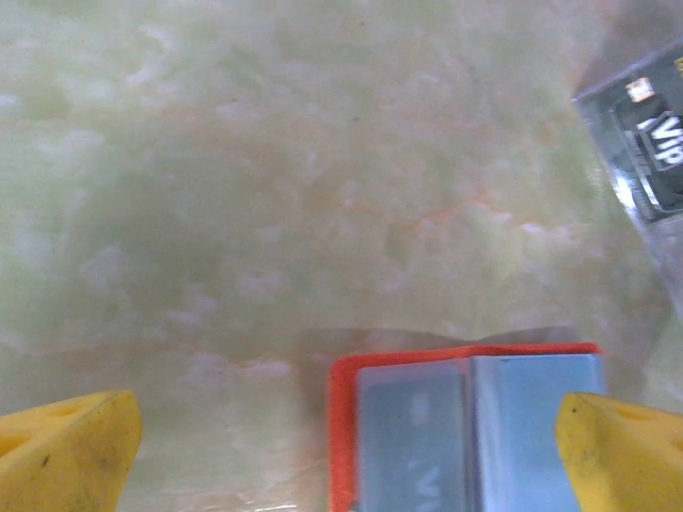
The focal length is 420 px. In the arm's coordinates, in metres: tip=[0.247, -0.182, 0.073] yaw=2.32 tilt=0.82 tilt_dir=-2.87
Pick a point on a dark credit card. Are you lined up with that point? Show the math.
Dark credit card: pixel (651, 139)
Going straight down, the gripper lands at: (270, 368)
Offset right in the image ≈ 0.208 m
Offset up in the image ≈ 0.124 m
Image right, in the arm's axes = (cos(yaw), sin(yaw)) = (cos(2.32), sin(2.32)) = (-0.681, 0.732)
Image up, in the arm's axes = (-sin(yaw), cos(yaw)) = (-0.732, -0.681)
Move = offset right × image right + offset up × image up = 0.208 × (-0.681, 0.732) + 0.124 × (-0.732, -0.681) = (-0.232, 0.068) m
Goal = tip + move = (0.247, -0.182) + (-0.232, 0.068) = (0.015, -0.114) m
Distance to move = √((-0.232)² + 0.068²) = 0.242 m
Lined up (within 0.02 m)? 0.242 ≥ 0.02, so no
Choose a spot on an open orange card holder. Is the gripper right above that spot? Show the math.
Open orange card holder: pixel (470, 427)
Going straight down, the gripper lands at: (270, 368)
Offset right in the image ≈ 0.082 m
Offset up in the image ≈ -0.024 m
Image right, in the arm's axes = (cos(yaw), sin(yaw)) = (cos(2.32), sin(2.32)) = (-0.681, 0.732)
Image up, in the arm's axes = (-sin(yaw), cos(yaw)) = (-0.732, -0.681)
Move = offset right × image right + offset up × image up = 0.082 × (-0.681, 0.732) + (-0.024) × (-0.732, -0.681) = (-0.038, 0.076) m
Goal = tip + move = (0.247, -0.182) + (-0.038, 0.076) = (0.209, -0.106) m
Distance to move = √((-0.038)² + 0.076²) = 0.085 m
Lined up (within 0.02 m)? 0.085 ≥ 0.02, so no
